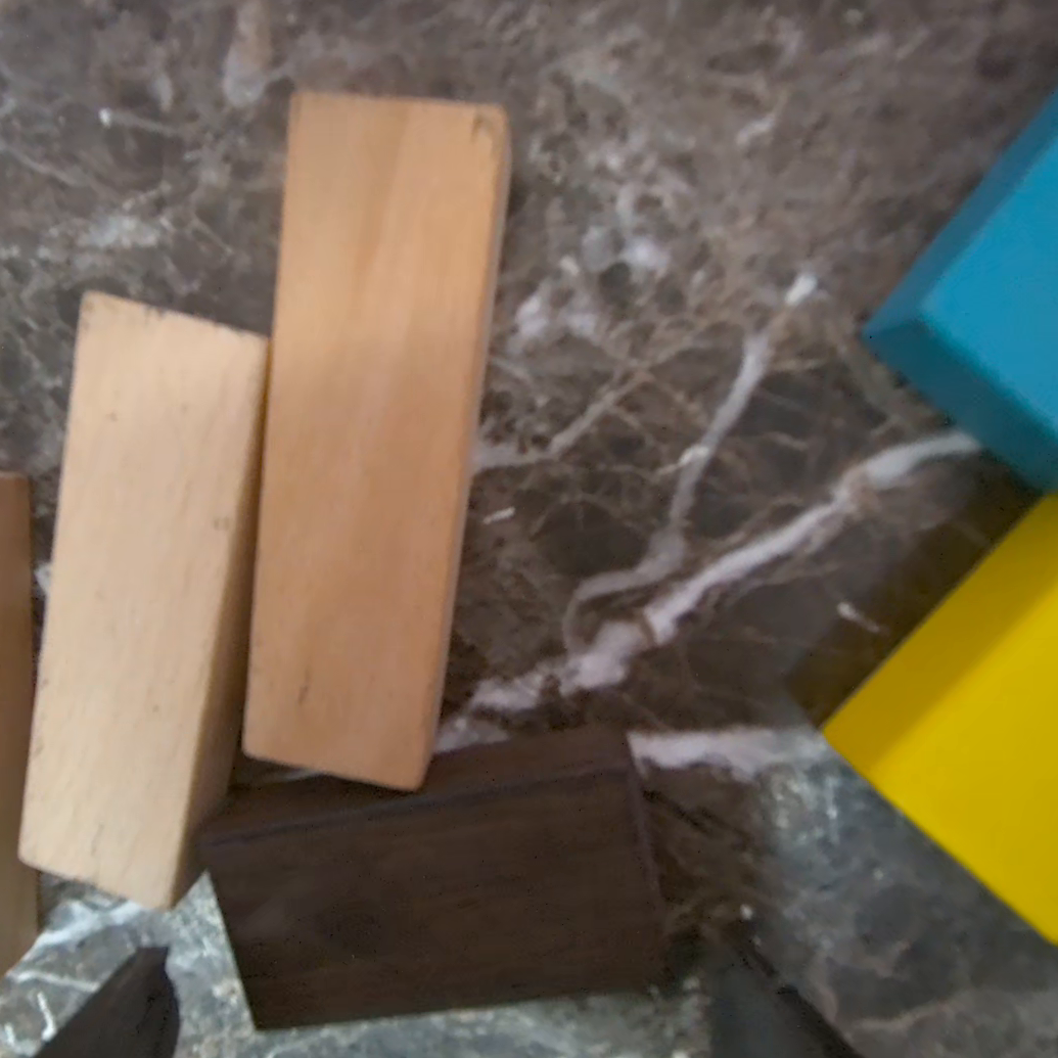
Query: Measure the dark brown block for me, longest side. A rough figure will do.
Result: 2 inches
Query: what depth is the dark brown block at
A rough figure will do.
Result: 4 inches
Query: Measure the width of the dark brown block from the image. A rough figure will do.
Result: 1 inch
